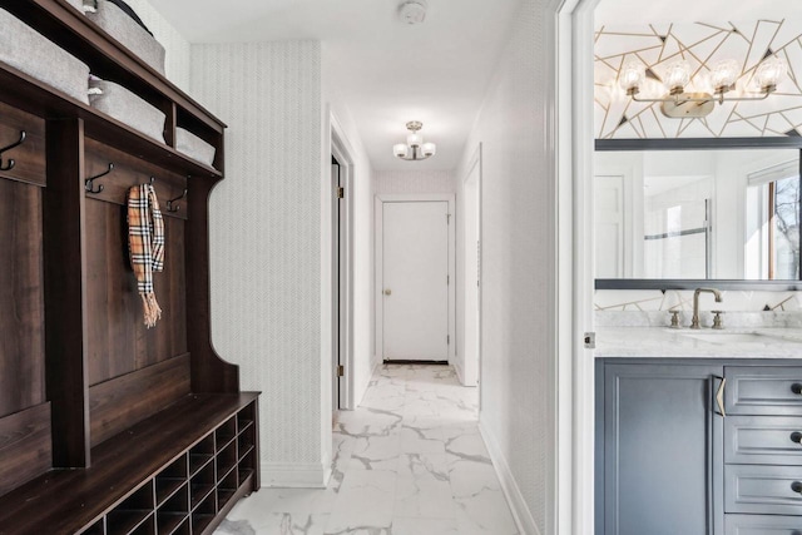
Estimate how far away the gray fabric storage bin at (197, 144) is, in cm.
192.0
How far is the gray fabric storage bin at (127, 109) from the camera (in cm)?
144.9
